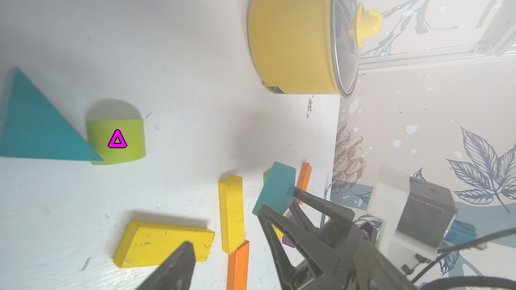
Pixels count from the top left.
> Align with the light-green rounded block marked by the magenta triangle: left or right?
Left
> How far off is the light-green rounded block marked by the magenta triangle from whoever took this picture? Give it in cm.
About 13.8 centimetres
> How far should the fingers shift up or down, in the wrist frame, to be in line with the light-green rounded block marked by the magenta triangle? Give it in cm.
2.7 centimetres up
